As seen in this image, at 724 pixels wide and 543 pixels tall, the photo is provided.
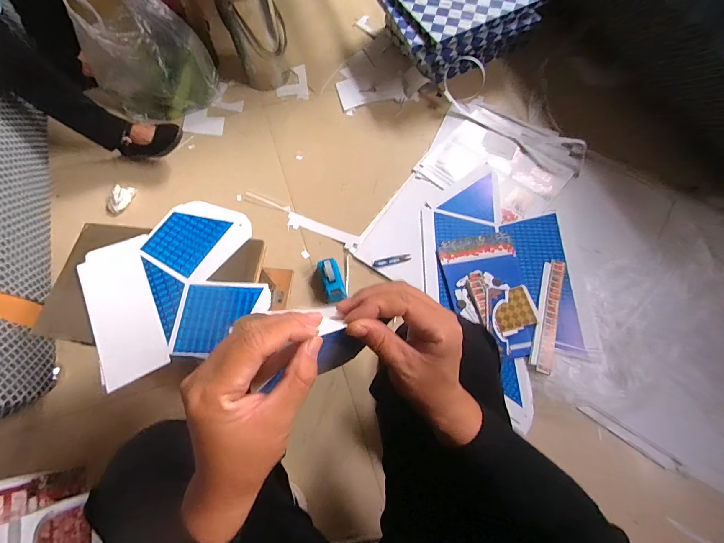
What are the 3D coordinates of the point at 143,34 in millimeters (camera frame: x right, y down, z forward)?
(-624, -677, 947)

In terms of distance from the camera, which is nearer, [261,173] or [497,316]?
[497,316]

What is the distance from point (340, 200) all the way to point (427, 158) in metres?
0.307

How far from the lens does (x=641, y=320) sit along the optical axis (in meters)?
0.831

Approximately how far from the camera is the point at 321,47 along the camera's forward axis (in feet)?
4.004

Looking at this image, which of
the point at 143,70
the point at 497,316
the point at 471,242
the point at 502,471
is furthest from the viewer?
the point at 143,70

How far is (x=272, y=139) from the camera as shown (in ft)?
3.507

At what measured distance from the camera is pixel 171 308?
0.527m

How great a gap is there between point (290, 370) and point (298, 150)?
0.963 meters

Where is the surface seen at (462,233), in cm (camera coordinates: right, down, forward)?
(28.1, -10.7, 92.7)

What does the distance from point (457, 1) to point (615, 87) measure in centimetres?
62.8

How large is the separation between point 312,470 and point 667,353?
0.878 metres

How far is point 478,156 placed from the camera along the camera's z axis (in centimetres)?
104.0

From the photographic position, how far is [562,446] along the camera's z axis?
0.832 m

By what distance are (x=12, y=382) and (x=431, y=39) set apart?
1277 mm

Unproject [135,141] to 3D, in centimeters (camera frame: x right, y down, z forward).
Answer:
(-64.7, -37.2, 94.9)

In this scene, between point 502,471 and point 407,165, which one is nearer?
point 502,471

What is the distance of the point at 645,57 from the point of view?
103.6 centimetres

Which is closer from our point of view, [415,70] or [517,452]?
[517,452]

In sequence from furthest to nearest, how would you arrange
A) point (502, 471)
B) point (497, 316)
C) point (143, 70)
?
1. point (143, 70)
2. point (497, 316)
3. point (502, 471)

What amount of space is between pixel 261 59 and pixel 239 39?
3.74 inches

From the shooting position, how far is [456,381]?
0.283 meters

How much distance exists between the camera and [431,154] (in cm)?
104.9
